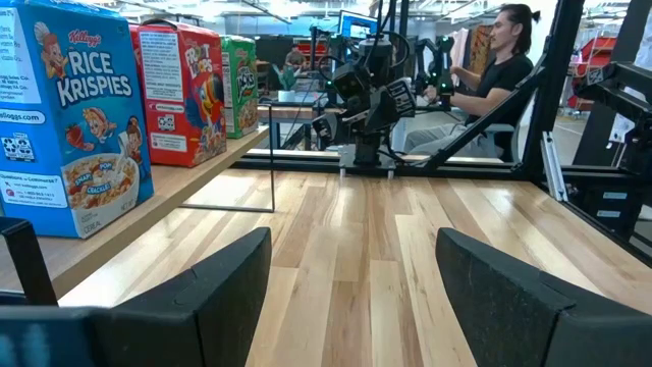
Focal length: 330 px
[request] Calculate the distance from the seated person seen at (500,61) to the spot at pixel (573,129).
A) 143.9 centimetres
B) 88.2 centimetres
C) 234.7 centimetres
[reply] C) 234.7 centimetres
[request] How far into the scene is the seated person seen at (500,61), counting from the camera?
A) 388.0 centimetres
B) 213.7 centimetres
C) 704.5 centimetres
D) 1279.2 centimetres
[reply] B) 213.7 centimetres
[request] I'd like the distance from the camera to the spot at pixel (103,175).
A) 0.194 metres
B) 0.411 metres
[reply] A) 0.194 metres
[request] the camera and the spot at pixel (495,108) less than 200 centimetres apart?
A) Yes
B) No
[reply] A) Yes
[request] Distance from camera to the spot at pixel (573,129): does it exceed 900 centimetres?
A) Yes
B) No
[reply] B) No
